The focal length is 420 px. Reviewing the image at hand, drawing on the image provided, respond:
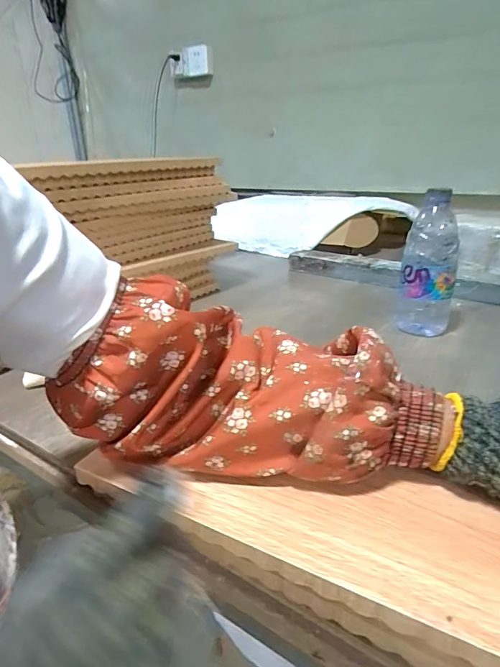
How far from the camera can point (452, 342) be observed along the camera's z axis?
557mm

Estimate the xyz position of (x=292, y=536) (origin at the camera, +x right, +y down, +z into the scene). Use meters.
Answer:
(0.023, 0.107, 0.222)

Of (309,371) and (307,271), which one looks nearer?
(309,371)

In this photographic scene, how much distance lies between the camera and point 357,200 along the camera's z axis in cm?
103.5

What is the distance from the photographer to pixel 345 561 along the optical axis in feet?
0.682

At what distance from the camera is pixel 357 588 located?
0.195 metres

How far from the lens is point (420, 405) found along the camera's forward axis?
244 mm

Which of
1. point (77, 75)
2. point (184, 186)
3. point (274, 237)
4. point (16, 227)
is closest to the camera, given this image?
point (16, 227)

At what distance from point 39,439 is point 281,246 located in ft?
2.470

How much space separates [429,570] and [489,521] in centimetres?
5.1

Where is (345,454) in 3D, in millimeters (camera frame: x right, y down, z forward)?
(54, 68, 235)

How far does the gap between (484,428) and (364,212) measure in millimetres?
819

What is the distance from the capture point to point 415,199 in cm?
106.6

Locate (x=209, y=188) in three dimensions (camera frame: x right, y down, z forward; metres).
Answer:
(-0.068, -0.242, 0.702)

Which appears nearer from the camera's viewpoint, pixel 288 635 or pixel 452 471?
pixel 452 471

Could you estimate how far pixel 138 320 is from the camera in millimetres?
228

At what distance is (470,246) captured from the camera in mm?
808

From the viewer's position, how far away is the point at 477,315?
0.646 metres

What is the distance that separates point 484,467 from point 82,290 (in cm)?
23.6

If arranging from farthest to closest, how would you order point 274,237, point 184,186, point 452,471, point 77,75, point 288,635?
point 77,75
point 274,237
point 184,186
point 288,635
point 452,471

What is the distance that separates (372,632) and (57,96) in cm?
203.8

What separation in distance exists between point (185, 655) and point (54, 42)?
202.5 cm
